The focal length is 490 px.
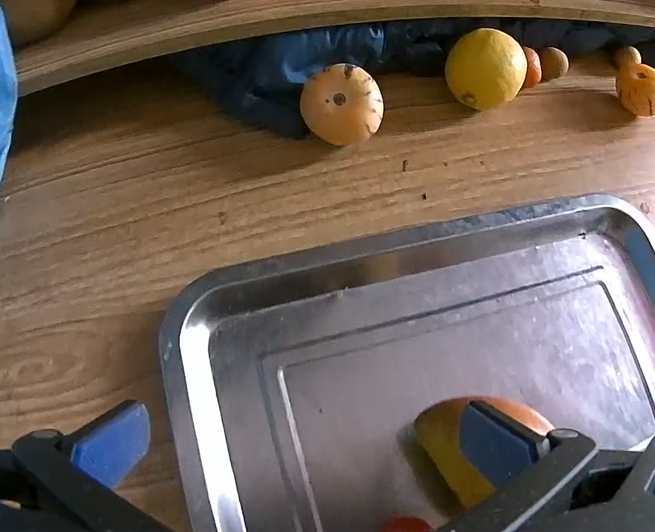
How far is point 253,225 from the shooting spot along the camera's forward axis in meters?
0.271

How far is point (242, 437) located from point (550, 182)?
24.7 centimetres

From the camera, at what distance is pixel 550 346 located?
0.801ft

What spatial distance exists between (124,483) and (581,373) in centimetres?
24.4

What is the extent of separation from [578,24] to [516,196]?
0.648 ft

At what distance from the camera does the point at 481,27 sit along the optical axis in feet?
1.041

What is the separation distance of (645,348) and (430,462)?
15.3cm

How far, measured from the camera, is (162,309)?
244mm

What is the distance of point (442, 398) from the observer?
0.229 meters

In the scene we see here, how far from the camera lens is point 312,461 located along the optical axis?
212 millimetres

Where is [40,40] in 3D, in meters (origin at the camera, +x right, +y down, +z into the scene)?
(-0.186, -0.151, 0.253)

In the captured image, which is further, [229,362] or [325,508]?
[229,362]

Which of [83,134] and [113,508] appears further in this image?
[83,134]

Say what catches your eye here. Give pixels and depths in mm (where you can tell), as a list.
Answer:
- lemon (484, 69): 285 mm
- steel tray (365, 259): 247 mm
- yellow-orange mango (443, 454): 197 mm
- small red tomato (401, 527)
- striped pale melon (340, 104): 271 mm

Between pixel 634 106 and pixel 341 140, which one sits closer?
pixel 341 140

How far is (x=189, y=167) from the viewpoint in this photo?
0.289 metres

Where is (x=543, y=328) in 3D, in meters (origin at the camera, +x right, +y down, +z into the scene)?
(0.120, 0.033, 0.248)

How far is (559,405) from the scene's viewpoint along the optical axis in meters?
0.229
